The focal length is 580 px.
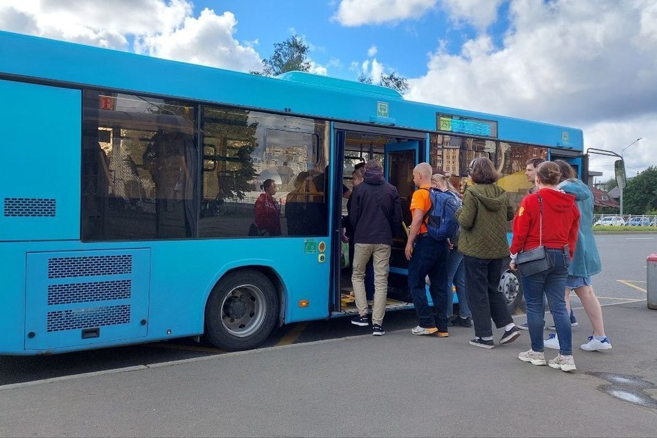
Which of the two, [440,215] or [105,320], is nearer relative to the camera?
[105,320]

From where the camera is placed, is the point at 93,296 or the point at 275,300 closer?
the point at 93,296

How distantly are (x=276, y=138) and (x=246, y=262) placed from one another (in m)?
1.36

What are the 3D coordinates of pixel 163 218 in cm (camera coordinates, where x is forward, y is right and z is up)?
(540, -154, 1)

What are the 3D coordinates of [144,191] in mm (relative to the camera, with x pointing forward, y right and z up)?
(5273, -1673, 249)

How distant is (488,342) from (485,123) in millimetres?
3496

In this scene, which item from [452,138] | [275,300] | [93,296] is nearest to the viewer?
[93,296]

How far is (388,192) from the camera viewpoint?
6676 millimetres

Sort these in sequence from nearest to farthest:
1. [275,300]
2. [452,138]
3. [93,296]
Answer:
[93,296]
[275,300]
[452,138]

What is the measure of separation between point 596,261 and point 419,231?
1.88 meters

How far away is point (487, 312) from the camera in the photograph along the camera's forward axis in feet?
20.1

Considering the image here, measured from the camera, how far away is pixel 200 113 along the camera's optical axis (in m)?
5.62

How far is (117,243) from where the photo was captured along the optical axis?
201 inches

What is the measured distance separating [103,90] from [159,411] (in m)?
2.76

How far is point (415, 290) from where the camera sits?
21.9ft

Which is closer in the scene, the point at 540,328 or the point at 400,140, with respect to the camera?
the point at 540,328

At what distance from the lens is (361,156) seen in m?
8.68

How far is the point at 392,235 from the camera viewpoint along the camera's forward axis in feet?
22.2

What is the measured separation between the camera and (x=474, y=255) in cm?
596

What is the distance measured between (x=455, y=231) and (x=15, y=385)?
452cm

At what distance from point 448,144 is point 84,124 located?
4737 mm

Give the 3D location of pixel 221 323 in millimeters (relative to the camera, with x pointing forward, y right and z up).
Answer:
(5836, -1079, -1047)

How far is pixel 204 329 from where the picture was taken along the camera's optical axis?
228 inches
